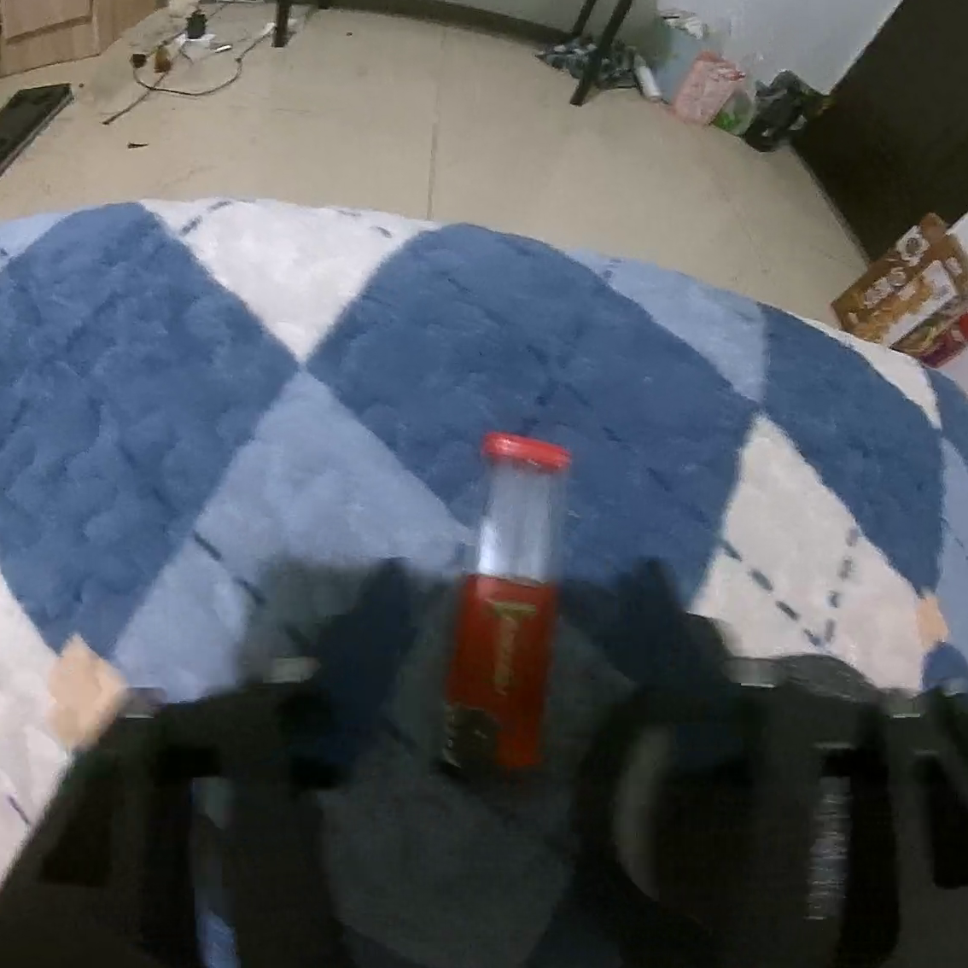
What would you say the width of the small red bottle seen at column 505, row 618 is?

2.2 centimetres.

